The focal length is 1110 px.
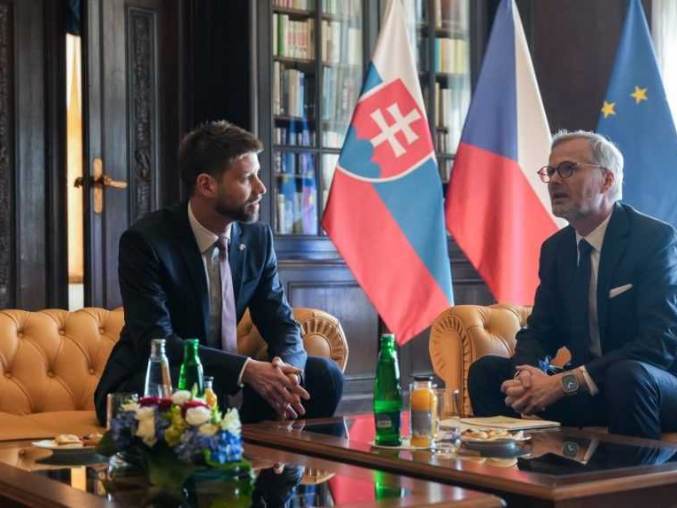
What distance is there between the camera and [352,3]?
5.15 metres

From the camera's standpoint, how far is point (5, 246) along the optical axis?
4.87 meters

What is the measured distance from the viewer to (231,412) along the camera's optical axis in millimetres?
1785

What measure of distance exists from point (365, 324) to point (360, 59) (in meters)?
1.23

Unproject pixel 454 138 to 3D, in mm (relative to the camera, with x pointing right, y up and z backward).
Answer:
(563, 561, -5369)

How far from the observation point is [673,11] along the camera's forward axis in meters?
5.65

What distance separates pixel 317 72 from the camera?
5051mm

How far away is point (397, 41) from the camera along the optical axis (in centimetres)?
459

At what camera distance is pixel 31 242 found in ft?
16.1

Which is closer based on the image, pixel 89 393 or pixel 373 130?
pixel 89 393

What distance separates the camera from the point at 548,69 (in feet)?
18.5

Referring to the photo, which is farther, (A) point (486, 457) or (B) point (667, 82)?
(B) point (667, 82)

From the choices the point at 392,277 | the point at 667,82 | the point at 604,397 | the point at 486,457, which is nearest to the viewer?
the point at 486,457

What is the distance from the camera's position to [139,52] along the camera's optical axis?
16.4ft

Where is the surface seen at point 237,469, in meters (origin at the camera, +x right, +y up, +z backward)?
(-0.17, -0.35, -1.82)

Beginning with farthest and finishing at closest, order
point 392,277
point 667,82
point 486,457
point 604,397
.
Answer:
point 667,82
point 392,277
point 604,397
point 486,457

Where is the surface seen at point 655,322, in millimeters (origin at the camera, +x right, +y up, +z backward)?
(841, -181, -2906)

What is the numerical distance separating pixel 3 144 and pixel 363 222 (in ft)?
5.41

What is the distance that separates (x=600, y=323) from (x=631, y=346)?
18cm

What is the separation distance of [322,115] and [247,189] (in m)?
1.89

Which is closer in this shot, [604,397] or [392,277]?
[604,397]

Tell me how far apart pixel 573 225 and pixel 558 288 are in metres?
0.19

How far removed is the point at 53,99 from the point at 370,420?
2.75 metres
